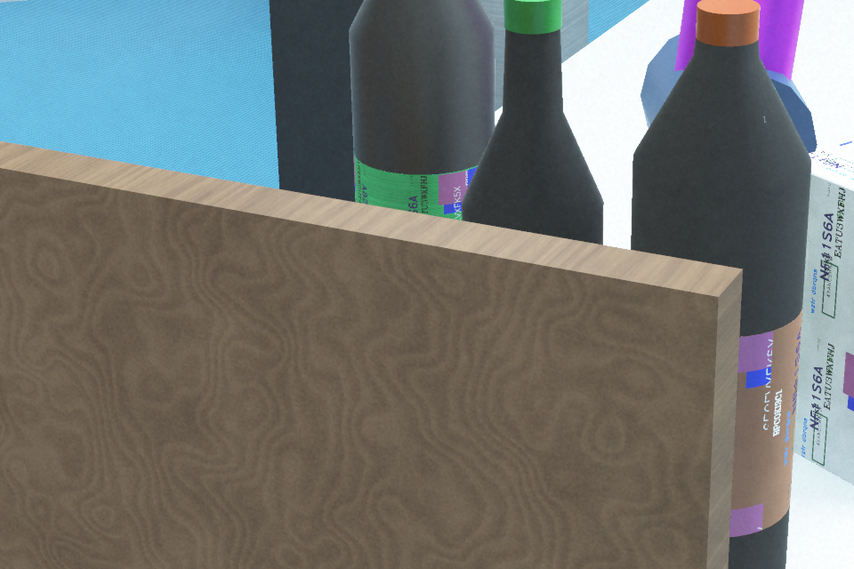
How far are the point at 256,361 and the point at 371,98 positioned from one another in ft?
1.932

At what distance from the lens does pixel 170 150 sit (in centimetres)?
364.5

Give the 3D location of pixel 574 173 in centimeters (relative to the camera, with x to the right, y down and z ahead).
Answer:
(7.7, -5.8, 102.9)

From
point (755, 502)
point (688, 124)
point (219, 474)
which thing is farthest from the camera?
point (755, 502)

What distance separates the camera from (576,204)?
102.8cm

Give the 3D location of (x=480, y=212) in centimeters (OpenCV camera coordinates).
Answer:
(2.8, -3.8, 103.4)

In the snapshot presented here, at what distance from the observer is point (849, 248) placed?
1095 mm

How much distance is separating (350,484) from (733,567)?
1.537 feet

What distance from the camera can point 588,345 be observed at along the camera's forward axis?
1.790 feet

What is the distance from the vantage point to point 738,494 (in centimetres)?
100.9

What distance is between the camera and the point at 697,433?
540 mm

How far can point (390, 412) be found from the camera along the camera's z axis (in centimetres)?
58.6

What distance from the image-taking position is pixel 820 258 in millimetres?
1116

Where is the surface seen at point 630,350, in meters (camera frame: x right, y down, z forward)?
(0.056, 0.018, 0.540)

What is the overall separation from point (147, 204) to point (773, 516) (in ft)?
1.720

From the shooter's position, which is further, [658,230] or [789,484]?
[789,484]

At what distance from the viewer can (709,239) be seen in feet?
3.119

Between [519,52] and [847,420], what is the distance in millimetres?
303

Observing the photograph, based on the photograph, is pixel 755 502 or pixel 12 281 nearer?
pixel 12 281

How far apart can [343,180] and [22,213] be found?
1999mm

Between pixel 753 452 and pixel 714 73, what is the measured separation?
7.75 inches

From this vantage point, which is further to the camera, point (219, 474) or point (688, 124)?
point (688, 124)

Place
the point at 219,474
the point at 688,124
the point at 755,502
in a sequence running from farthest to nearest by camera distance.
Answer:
the point at 755,502 → the point at 688,124 → the point at 219,474
